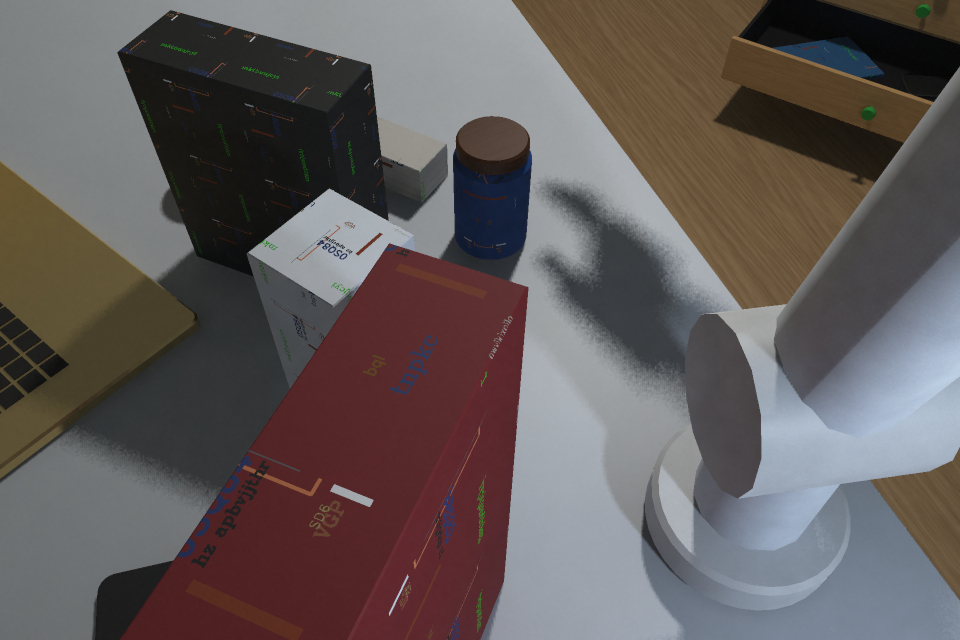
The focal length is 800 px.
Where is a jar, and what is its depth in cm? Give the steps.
Position in the image: (491, 187)
Opposite edges: (492, 116), (492, 259)
Size in the image = 259 − 116 = 143 px
True size ≈ 12.3 cm
Depth = focal length × true size ÷ size in the image = 800 × 12.3 ÷ 143 = 68.8 cm
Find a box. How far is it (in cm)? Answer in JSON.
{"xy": [252, 129], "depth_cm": 55.5}
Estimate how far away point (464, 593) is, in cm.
38.6
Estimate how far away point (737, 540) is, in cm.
51.0
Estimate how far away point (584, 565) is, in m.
0.541
